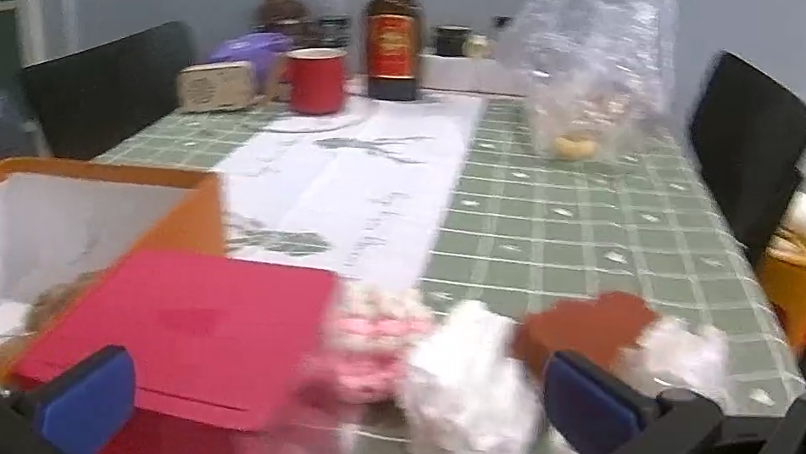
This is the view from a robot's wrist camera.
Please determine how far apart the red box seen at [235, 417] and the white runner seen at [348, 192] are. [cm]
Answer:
49 cm
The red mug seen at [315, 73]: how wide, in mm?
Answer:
84 mm
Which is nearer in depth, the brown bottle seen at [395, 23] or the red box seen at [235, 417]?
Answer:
the red box
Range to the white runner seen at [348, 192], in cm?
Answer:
70 cm
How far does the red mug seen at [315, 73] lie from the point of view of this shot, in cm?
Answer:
94 cm
